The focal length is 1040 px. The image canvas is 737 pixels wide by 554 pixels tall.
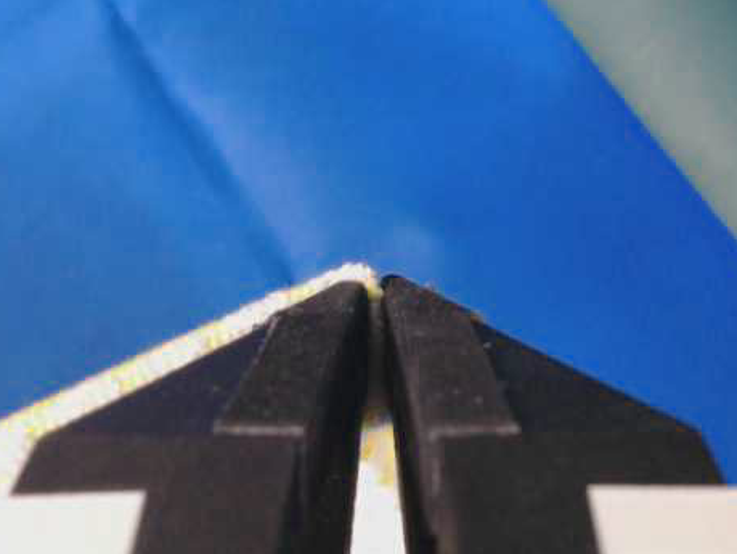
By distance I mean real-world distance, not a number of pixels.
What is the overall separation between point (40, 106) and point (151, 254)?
0.237ft

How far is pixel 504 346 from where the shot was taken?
112mm

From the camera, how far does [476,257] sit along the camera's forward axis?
0.325 metres

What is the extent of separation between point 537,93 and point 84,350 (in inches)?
6.62

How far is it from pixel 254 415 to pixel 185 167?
263mm

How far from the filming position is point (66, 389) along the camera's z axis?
315 millimetres

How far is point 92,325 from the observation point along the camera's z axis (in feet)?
1.061

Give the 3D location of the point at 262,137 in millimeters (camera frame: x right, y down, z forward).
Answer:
(-35, -46, 347)

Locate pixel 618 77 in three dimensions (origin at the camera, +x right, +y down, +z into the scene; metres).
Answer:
(0.083, -0.066, 0.342)

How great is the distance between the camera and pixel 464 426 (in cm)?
8.8

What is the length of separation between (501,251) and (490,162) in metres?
0.032

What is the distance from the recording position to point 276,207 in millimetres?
336

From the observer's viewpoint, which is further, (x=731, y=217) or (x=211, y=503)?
(x=731, y=217)

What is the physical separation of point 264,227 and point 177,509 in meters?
0.261

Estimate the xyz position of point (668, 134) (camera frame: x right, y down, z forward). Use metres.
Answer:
(0.096, -0.046, 0.333)

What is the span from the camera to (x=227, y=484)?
0.078 metres

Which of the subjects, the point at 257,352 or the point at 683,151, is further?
the point at 683,151

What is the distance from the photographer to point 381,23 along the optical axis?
36.4cm

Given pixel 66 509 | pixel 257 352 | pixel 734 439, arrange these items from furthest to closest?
1. pixel 734 439
2. pixel 257 352
3. pixel 66 509

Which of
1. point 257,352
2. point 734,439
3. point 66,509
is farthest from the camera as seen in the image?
point 734,439

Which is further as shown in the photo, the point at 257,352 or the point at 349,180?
the point at 349,180

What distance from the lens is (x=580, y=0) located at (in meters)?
0.350

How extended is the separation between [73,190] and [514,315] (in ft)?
0.491
